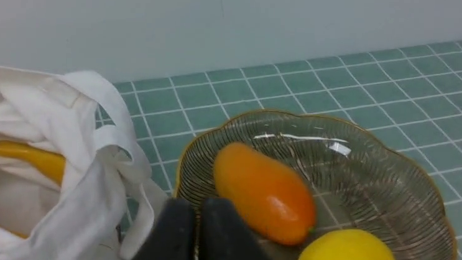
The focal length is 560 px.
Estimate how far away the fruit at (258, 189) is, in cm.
50.8
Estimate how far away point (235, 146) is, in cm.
54.2
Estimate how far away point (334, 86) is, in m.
0.734
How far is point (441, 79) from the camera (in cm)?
76.7
